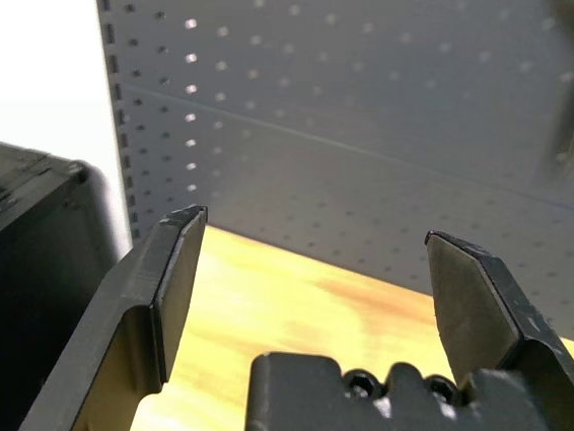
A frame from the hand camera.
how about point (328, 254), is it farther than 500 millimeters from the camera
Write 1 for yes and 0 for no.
0

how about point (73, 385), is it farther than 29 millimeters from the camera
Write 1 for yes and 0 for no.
1

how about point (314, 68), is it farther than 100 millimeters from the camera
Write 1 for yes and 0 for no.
1

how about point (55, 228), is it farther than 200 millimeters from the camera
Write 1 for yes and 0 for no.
1

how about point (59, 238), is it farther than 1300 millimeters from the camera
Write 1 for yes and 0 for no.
0

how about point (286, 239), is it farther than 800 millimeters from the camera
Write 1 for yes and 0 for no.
0

